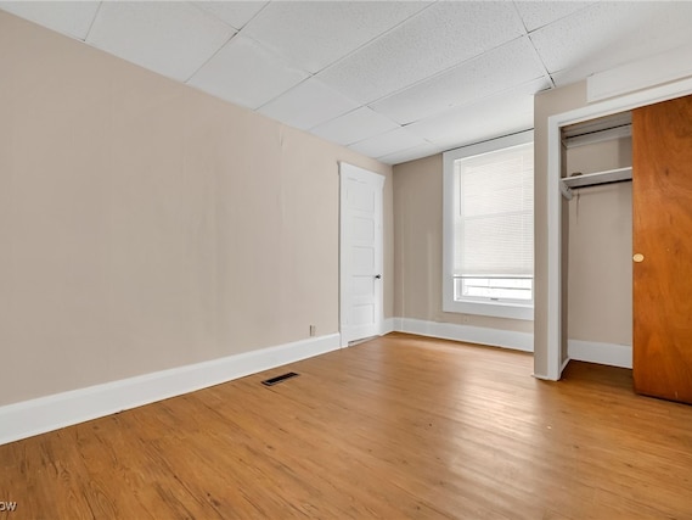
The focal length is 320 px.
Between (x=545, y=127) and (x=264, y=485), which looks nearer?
(x=264, y=485)

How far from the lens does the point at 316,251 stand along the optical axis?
12.5 ft

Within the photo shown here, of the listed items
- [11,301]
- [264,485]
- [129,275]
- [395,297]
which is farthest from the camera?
[395,297]

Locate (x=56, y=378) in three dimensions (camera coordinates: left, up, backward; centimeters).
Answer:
(187, -76, -200)

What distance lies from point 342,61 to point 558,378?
3226 millimetres

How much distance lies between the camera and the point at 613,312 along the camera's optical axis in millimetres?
3288

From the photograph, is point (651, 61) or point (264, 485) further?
point (651, 61)

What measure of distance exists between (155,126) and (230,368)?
2.14 meters

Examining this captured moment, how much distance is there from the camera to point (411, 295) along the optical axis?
485cm

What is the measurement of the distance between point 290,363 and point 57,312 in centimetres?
201

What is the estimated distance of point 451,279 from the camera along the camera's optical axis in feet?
14.5

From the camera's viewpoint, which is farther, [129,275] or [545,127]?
[545,127]

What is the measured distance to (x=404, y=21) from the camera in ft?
6.62

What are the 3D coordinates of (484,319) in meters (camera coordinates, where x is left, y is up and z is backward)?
(-1.78, -0.77, -4.14)

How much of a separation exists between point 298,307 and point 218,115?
2.08 m

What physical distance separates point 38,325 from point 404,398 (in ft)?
8.33

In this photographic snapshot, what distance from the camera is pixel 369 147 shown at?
4.23 metres

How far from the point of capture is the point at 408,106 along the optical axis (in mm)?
3122

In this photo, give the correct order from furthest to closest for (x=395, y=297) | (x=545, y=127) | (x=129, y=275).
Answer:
(x=395, y=297), (x=545, y=127), (x=129, y=275)

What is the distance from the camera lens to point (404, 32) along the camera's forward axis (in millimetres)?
2110

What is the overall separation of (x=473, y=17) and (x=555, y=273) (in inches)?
83.0

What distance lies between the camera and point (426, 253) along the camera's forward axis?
4.68m

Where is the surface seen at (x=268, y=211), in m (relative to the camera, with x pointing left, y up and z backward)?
(0.81, 0.50, -3.27)
